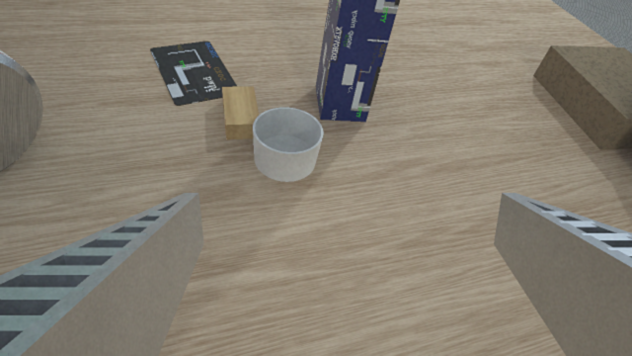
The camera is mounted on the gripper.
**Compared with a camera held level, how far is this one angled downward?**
46°

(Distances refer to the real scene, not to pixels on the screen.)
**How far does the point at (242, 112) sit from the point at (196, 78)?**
7 cm

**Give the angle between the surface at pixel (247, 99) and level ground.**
0°

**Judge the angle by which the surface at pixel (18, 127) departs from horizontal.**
90°

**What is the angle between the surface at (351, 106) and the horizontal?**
90°

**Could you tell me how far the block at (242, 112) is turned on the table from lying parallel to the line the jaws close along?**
78°

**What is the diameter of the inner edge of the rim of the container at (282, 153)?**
4 cm

